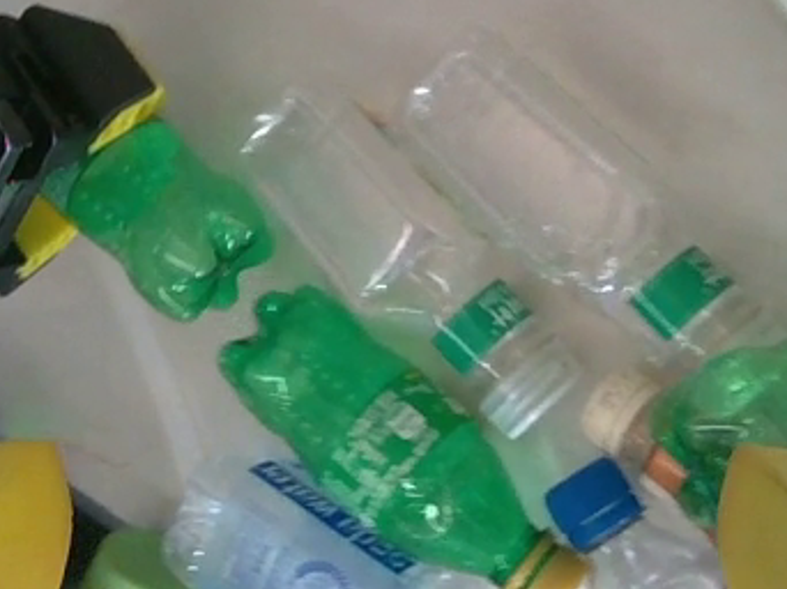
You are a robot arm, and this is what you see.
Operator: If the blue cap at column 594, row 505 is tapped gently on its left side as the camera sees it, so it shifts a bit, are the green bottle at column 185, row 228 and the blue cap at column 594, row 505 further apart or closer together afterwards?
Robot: Further apart.
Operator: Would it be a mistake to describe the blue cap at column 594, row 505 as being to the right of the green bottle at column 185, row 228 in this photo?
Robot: No.
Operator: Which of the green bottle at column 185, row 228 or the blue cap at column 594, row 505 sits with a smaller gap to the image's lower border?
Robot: The blue cap.
